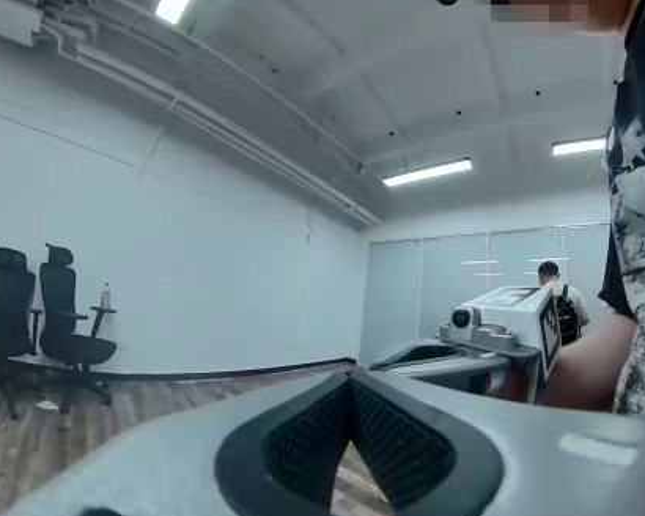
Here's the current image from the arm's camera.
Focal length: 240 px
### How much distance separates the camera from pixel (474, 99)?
Pixel (474, 99) is at a depth of 7.9 feet.

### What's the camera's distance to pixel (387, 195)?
Pixel (387, 195) has a depth from the camera of 15.4 feet.

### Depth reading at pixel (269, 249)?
From where the picture was taken, pixel (269, 249) is about 10.9 feet away.

